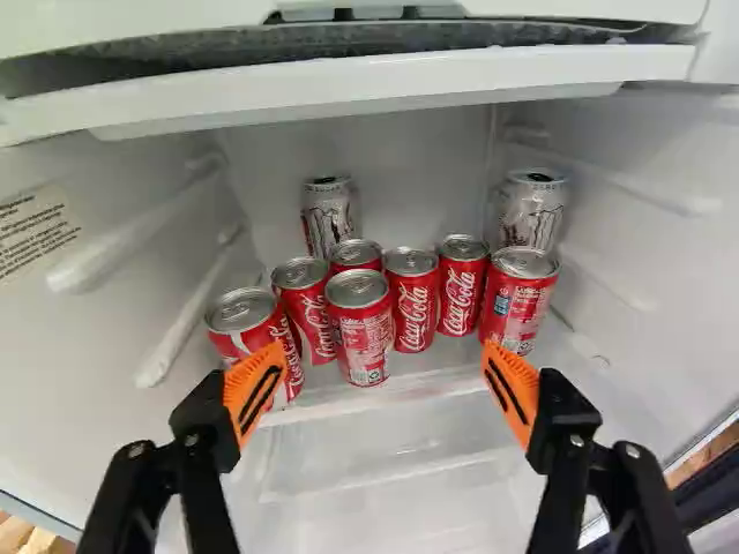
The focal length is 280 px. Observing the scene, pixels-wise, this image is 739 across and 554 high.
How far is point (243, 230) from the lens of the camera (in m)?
0.390

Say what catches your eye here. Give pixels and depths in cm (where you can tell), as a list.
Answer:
- silver can [328,223]: 31.4 cm
- wall label [37,230]
- adjacent red can [462,291]: 27.4 cm

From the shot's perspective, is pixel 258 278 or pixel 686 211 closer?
pixel 686 211

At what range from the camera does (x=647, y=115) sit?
0.657ft

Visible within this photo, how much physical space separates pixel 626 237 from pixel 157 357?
0.395m

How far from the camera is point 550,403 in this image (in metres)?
0.119

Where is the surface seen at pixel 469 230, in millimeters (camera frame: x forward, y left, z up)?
(475, -152, 102)

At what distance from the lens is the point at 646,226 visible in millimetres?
217

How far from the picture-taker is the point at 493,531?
44.6 cm

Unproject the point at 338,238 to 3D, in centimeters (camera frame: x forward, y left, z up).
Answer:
(32.5, 5.0, 6.0)

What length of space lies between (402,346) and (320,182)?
0.203 m

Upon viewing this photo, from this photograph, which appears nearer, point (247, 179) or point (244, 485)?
point (244, 485)

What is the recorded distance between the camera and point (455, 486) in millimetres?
492

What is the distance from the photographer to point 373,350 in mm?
238

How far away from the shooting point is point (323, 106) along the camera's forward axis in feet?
0.494

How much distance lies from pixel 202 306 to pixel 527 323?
31.0 cm

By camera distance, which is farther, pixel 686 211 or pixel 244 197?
pixel 244 197

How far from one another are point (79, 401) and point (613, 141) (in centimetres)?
41.9
